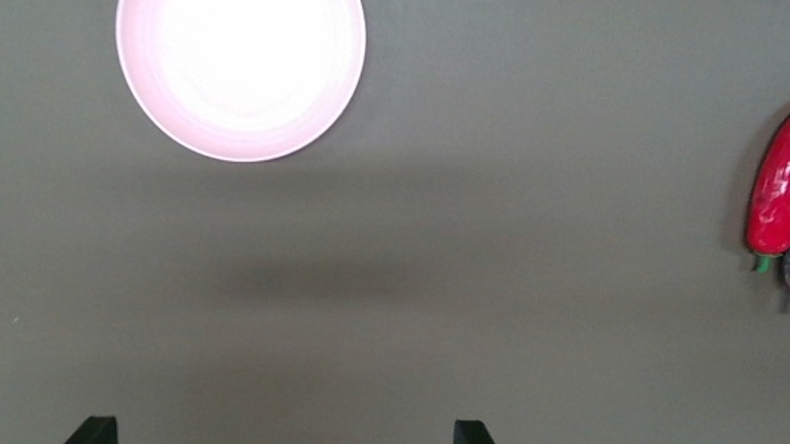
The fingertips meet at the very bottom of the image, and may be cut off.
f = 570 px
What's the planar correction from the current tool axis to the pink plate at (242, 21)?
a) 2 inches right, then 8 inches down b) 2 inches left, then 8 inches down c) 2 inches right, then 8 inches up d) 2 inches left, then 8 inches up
d) 2 inches left, then 8 inches up
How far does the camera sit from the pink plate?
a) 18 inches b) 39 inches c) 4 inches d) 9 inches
a) 18 inches
